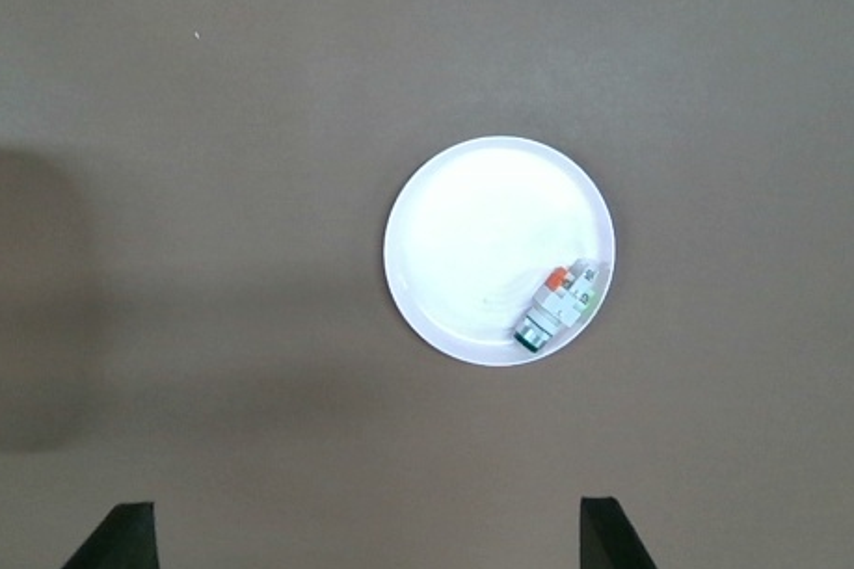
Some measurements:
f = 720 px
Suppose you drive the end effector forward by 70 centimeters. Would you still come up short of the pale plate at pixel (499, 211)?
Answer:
no
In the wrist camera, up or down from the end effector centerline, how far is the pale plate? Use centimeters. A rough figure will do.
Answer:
up 4 centimeters
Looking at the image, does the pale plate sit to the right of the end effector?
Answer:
yes
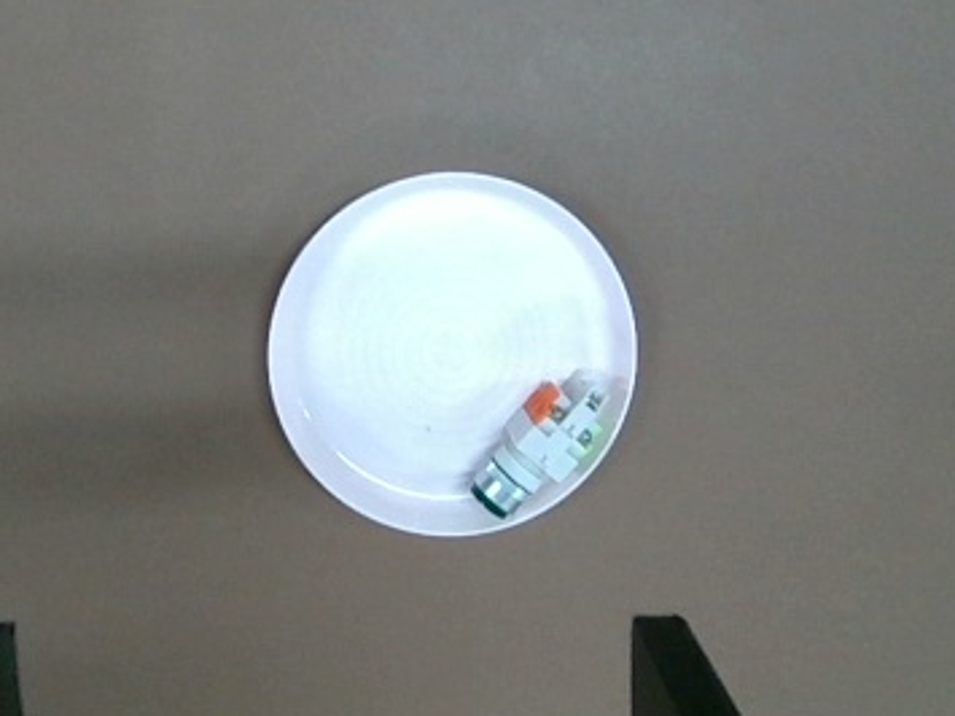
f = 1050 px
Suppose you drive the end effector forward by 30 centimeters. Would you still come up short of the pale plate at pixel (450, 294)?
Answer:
yes
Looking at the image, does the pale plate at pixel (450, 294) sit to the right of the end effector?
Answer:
yes
